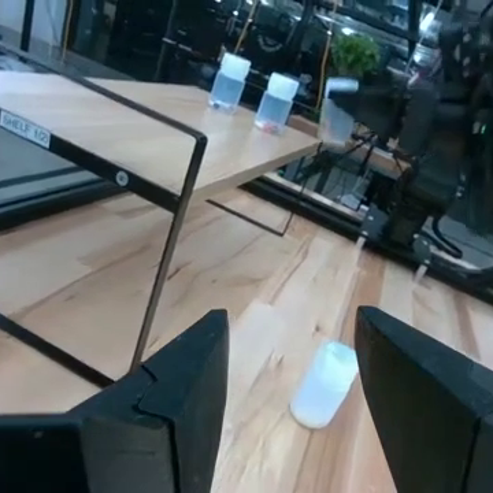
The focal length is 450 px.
Query: Would the white bottle located at x=326, y=382 be too wide to fit between fingers spread 1 cm apart? True or false?
Result: true
Query: The white bottle located at x=326, y=382 stays put; to reach it, must the translucent bottle located at x=226, y=91 move farther from the camera or closer to it?
Result: closer
Query: Which horizontal direction in the frame leads the translucent bottle located at x=226, y=91 to the white bottle located at x=326, y=382?
Result: right
Query: with the white bottle located at x=326, y=382 as reference, is the translucent bottle located at x=226, y=91 up or down in the image
Result: up
